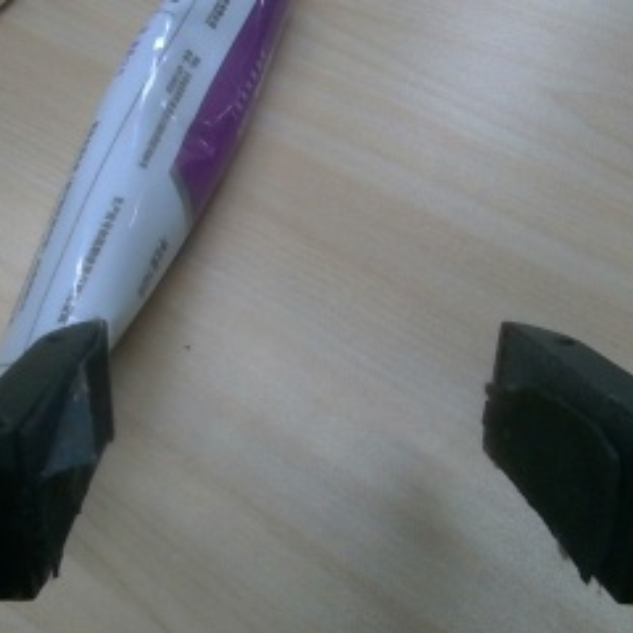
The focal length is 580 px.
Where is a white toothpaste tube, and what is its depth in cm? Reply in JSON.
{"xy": [172, 117], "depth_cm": 14.4}
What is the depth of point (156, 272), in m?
0.134
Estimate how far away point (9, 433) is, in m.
0.061
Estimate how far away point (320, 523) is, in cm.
12.5
